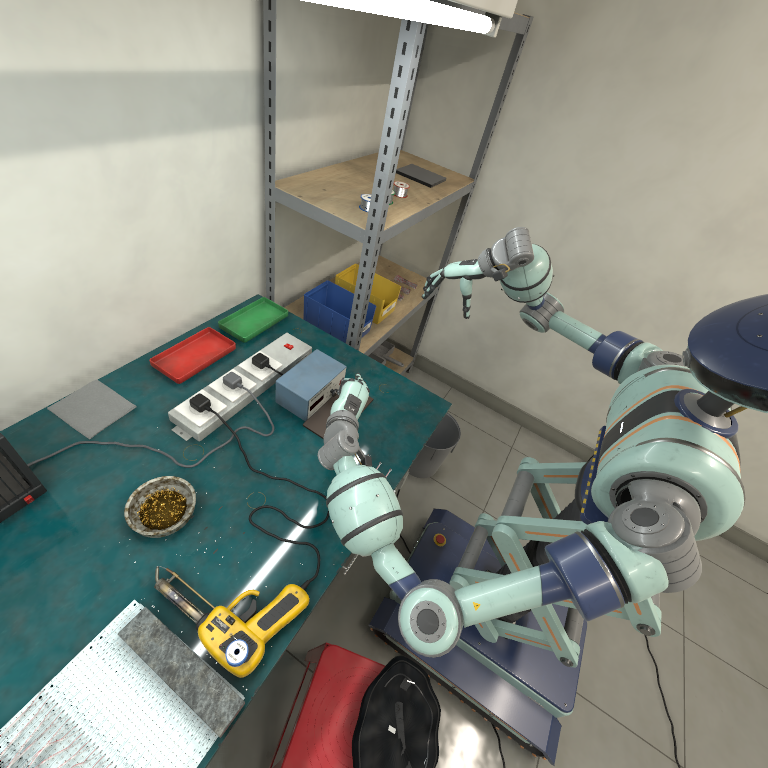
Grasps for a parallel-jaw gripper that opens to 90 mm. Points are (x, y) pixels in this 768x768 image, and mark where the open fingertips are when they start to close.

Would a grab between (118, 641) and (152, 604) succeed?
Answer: No

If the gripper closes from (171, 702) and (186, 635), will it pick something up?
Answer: Yes

